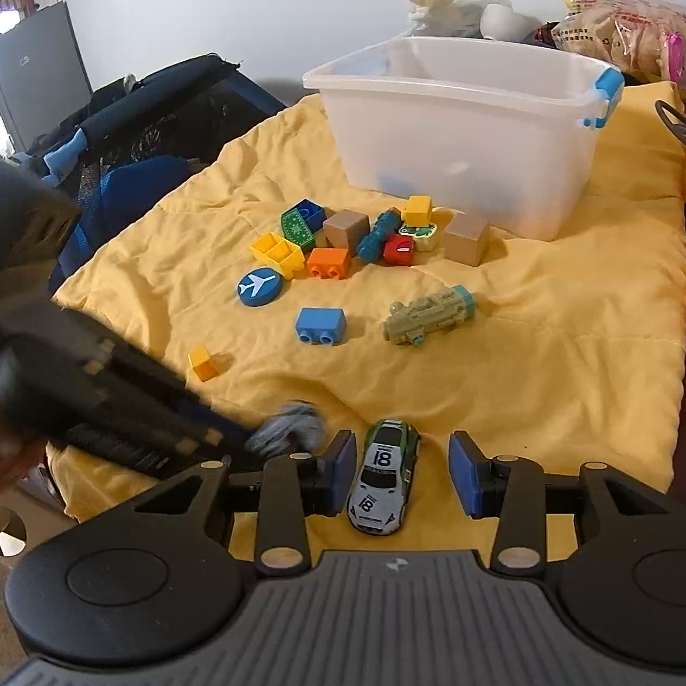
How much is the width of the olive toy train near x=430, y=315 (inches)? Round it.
1 inch.
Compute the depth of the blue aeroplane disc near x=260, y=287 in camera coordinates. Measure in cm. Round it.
32 centimeters.
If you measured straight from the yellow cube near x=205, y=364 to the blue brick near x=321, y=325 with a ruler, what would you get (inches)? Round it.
3 inches.
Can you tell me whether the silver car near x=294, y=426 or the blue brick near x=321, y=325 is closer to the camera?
The silver car.
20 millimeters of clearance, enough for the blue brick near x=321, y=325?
No.
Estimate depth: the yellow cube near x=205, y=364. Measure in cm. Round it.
26 centimeters.
